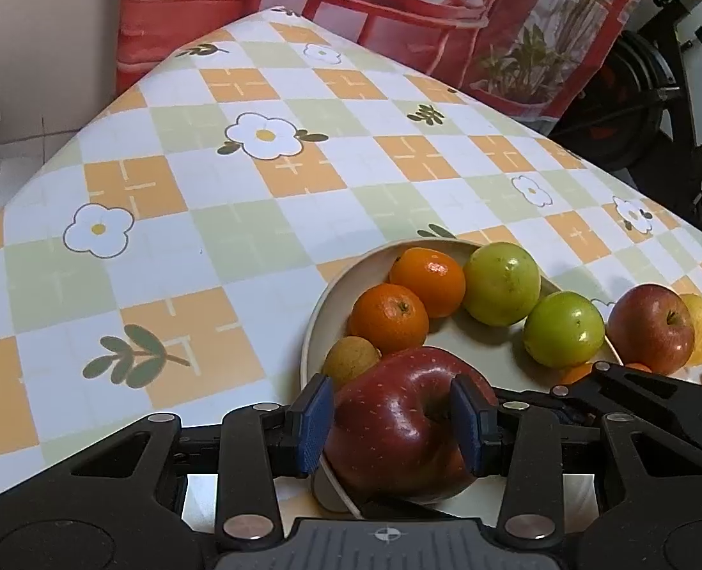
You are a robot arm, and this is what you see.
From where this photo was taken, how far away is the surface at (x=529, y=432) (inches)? ~3.6 in
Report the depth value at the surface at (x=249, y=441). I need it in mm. ~91 mm
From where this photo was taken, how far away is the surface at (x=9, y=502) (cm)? ~5.6 cm
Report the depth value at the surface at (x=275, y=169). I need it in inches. ~12.1 in
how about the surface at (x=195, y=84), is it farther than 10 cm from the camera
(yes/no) yes
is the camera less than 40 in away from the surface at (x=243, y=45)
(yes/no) yes
